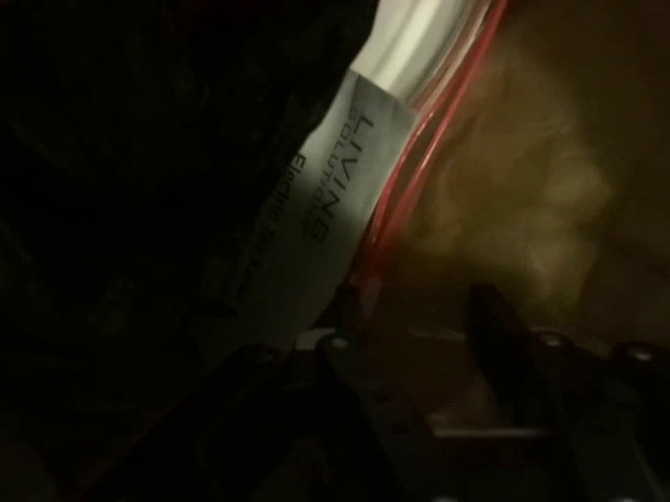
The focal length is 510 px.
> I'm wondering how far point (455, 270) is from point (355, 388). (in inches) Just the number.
3.3
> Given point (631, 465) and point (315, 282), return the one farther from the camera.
point (315, 282)
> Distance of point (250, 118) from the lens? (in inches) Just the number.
4.9
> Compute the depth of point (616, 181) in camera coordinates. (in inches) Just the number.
6.0
